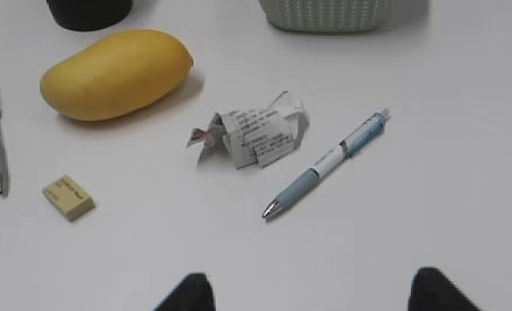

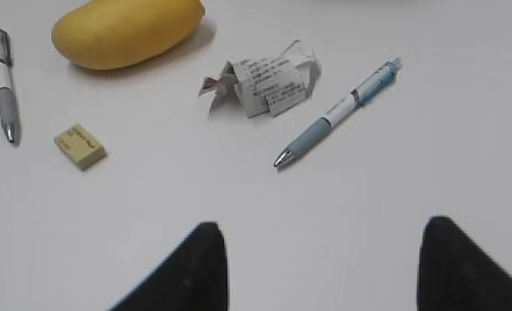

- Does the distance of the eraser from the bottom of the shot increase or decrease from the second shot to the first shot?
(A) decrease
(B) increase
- (A)
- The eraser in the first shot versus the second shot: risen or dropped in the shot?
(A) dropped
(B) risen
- (A)
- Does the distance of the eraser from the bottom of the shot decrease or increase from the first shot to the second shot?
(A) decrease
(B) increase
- (B)
